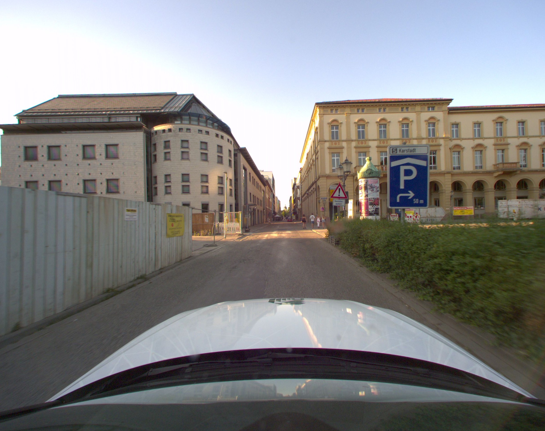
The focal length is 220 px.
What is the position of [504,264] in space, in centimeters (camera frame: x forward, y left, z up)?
(216, -243, -51)

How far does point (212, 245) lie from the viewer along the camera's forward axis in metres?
12.3

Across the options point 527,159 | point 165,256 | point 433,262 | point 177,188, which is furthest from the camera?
point 527,159

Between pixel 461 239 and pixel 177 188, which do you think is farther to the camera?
pixel 177 188

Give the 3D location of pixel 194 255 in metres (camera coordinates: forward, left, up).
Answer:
(9.13, 3.15, -1.62)

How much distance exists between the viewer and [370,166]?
1425cm

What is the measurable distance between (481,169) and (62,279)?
145ft

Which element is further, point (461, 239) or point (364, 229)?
point (364, 229)

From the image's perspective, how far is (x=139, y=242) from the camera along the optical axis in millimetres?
5877

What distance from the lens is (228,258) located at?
335 inches

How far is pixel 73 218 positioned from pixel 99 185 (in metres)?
24.7

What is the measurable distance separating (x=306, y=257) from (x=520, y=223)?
5886 millimetres

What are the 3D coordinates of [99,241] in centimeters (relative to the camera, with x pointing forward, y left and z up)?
(462, 350, -51)

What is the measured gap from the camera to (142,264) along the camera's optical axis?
19.7ft

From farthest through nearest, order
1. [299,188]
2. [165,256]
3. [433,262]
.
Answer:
[299,188]
[165,256]
[433,262]

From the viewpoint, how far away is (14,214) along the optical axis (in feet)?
10.6

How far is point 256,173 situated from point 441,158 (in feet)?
111

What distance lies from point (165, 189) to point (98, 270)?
21.5m

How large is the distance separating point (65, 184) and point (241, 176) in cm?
1907

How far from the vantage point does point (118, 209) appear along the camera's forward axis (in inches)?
203

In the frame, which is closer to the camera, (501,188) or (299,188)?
(501,188)

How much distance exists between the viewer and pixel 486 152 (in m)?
30.4

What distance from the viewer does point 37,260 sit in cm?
355
